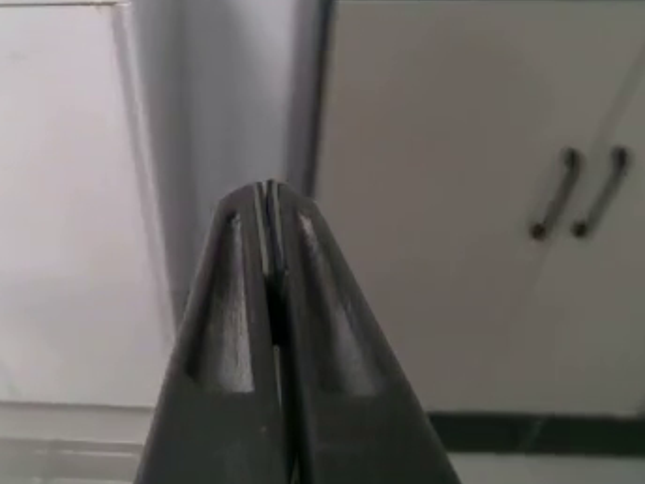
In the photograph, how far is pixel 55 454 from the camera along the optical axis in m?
1.037

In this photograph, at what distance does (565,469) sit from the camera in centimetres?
115.4

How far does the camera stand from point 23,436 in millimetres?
1043

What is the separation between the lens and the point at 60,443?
1047 millimetres

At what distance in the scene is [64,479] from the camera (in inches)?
40.24
